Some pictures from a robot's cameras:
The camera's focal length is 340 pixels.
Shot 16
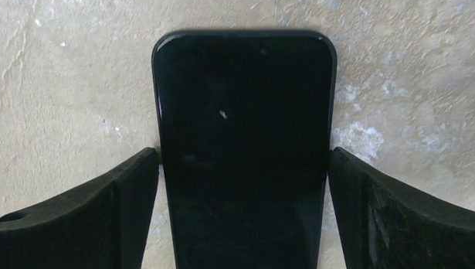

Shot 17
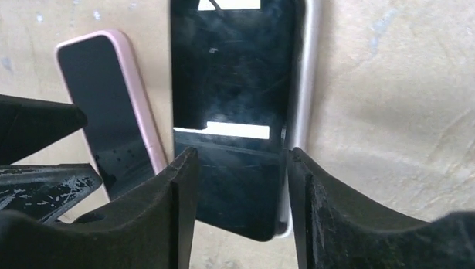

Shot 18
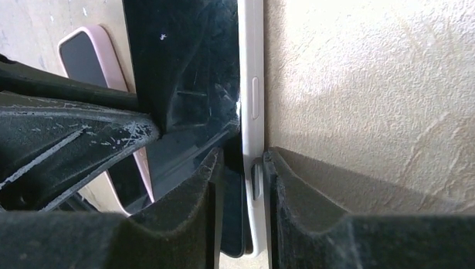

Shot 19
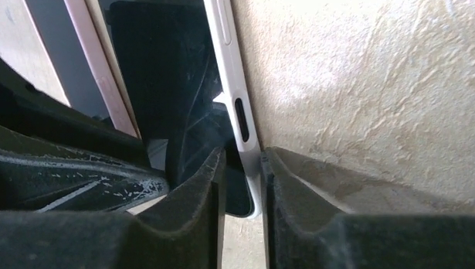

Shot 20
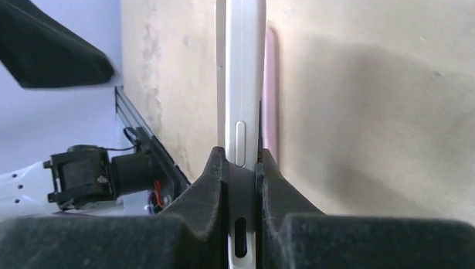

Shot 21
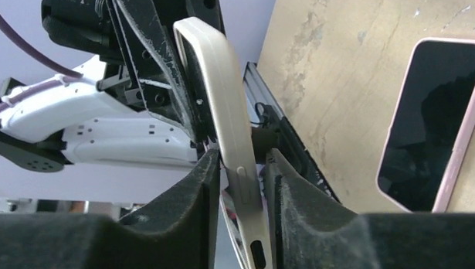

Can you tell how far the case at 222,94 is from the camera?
approximately 11.6 centimeters
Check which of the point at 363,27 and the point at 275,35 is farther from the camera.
the point at 275,35
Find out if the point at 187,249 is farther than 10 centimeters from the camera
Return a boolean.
false
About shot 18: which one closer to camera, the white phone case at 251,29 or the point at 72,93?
the white phone case at 251,29
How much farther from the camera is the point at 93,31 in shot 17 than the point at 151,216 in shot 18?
16.3 centimeters
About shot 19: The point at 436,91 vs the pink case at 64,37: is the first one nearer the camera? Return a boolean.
true
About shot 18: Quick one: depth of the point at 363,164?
approximately 11.9 centimeters
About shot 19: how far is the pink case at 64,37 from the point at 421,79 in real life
approximately 22.1 centimeters
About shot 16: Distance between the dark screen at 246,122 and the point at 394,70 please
approximately 6.6 centimeters
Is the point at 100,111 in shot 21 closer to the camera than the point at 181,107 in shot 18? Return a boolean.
false
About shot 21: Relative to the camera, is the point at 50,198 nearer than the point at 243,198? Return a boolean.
false
